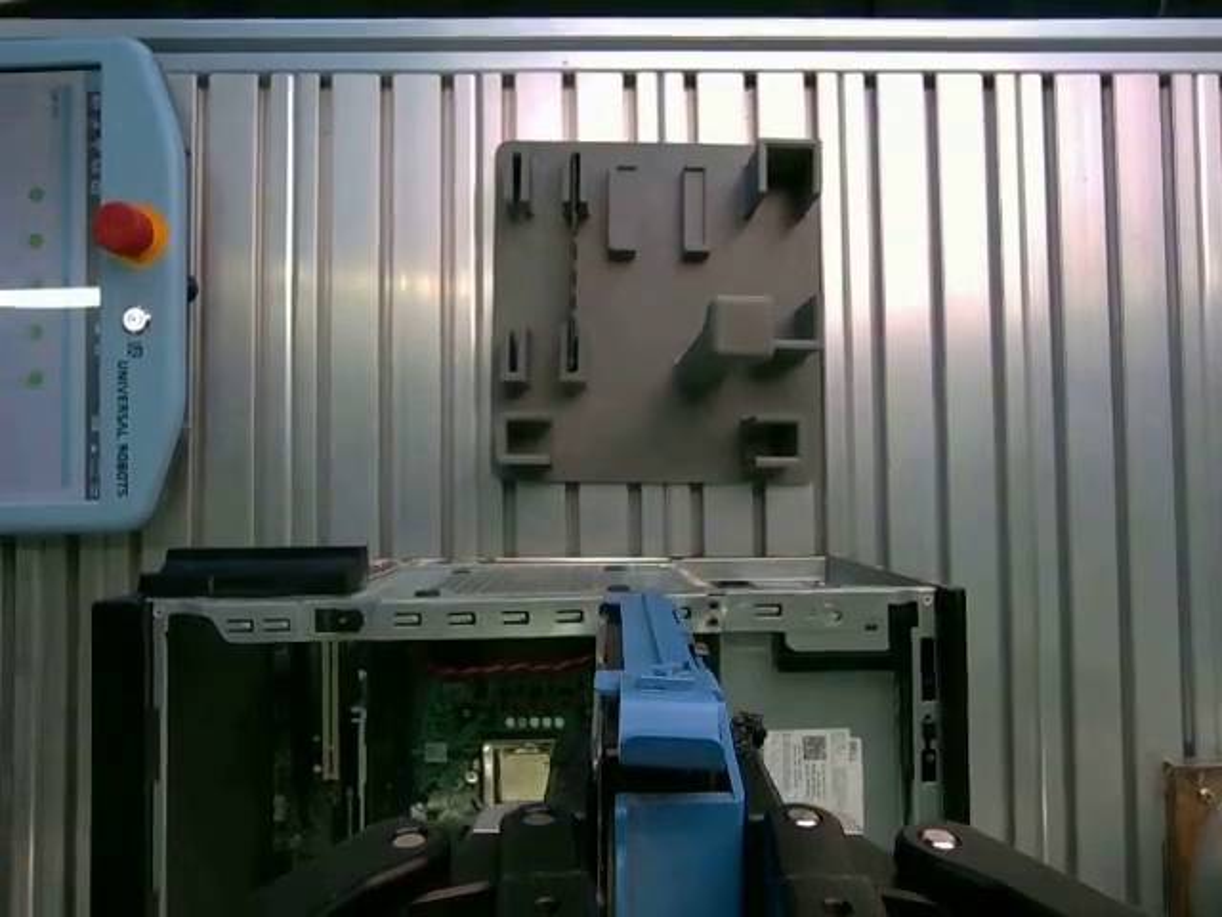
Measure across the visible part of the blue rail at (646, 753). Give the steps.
Physical size: about 2.5 cm
Edge pixels: (596, 753), (736, 753)
Size in pixels = 736 - 596 = 140 px
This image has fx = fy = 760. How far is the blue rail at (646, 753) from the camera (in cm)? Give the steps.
Depth = focal length * physical size / size in pixels = 760 * 2.5 / 140 = 13.6 cm
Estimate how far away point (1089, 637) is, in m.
0.484
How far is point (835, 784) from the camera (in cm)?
32.2
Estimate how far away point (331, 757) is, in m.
0.448
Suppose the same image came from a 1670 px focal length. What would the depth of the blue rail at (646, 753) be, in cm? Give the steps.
Depth = focal length * physical size / size in pixels = 1670 * 2.5 / 140 = 29.8 cm
